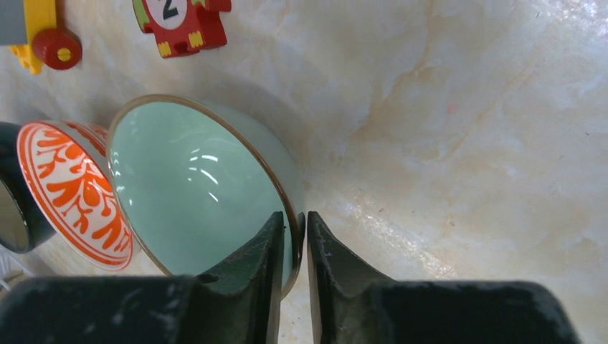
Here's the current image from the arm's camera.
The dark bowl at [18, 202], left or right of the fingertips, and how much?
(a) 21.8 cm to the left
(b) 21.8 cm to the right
(a) 21.8 cm to the left

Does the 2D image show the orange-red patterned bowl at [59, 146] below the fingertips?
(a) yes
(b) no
(b) no

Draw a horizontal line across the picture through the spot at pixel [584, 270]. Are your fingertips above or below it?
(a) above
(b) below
(a) above

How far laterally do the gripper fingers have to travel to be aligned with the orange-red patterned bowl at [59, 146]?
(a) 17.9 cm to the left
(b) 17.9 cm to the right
(a) 17.9 cm to the left

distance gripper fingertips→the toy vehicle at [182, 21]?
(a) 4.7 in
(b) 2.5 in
(a) 4.7 in

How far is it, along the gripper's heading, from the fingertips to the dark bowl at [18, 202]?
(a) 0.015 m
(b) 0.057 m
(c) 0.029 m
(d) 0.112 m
(b) 0.057 m

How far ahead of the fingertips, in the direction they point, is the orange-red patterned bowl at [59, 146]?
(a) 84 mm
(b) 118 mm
(a) 84 mm

